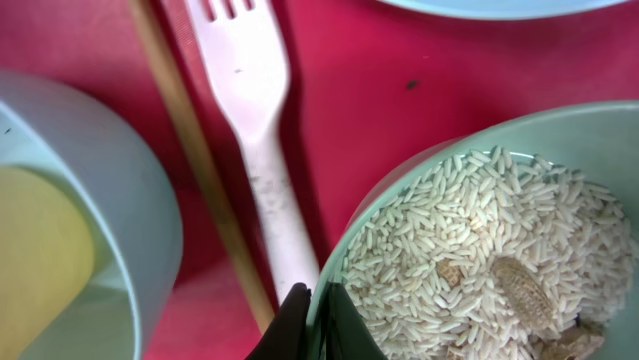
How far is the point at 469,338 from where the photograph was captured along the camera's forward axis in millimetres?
105

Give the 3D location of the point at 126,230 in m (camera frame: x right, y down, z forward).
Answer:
(-0.047, 0.013, 0.080)

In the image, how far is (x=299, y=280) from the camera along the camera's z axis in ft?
0.38

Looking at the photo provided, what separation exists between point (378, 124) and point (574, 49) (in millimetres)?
58

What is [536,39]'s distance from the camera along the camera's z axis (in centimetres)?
9.1

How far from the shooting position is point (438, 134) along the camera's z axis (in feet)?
0.34

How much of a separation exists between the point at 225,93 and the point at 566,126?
9.9 centimetres

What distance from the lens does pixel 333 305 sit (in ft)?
0.25

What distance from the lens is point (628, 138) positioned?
0.09 m

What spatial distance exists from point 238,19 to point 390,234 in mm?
82

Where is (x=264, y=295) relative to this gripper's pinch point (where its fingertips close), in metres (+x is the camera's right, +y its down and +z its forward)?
(-0.020, 0.010, 0.029)

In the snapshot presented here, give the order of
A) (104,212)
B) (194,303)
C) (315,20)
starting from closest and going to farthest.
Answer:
1. (104,212)
2. (315,20)
3. (194,303)

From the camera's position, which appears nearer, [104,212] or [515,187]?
[104,212]

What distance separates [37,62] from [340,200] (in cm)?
11.2

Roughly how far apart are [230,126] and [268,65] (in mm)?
24

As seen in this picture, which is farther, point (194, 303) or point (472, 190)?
point (194, 303)

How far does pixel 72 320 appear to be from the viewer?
0.415ft

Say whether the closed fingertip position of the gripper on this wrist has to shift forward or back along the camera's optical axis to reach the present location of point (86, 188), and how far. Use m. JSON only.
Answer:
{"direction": "back", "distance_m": 0.024}

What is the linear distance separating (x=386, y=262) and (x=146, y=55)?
4.04 inches

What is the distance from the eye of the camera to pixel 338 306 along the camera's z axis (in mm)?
76

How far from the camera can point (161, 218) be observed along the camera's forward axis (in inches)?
4.02

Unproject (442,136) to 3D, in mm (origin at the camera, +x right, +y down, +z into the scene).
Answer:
(40, -14, 102)

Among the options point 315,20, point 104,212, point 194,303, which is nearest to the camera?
point 104,212

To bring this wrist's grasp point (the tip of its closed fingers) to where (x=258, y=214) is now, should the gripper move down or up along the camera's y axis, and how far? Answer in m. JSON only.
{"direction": "up", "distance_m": 0.022}

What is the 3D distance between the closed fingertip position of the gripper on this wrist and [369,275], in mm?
24

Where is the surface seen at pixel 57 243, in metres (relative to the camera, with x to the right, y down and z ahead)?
(-0.086, 0.021, 0.107)
